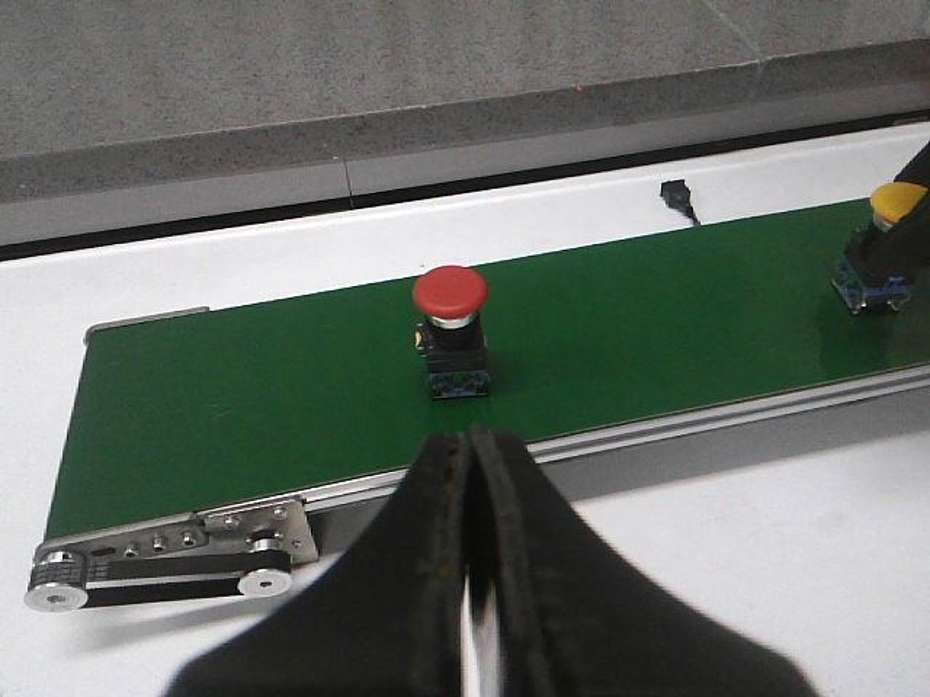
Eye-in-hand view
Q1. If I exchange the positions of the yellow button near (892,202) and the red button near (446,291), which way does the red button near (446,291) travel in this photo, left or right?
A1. Right.

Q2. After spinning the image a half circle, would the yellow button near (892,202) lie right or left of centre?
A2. Left.

